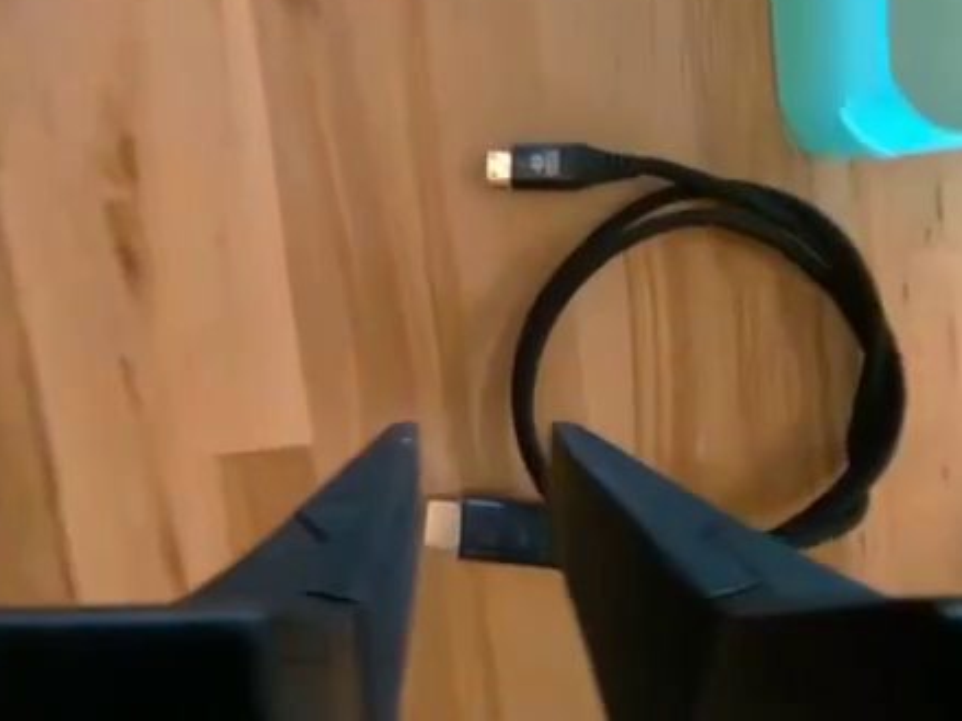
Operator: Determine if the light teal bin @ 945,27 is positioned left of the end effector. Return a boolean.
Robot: false
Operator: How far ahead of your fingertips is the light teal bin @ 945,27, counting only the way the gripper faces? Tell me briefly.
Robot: I'd say 0.136 m.
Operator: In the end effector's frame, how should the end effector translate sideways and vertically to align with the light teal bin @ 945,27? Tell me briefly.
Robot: Move the gripper 0.147 m right and 0.066 m up.
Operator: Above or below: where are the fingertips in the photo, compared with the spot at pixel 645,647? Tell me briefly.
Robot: The fingertips appear above the spot at pixel 645,647 in the photo.
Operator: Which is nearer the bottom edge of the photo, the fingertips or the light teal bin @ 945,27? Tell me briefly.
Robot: The fingertips are nearer the bottom of the photo than the light teal bin @ 945,27.
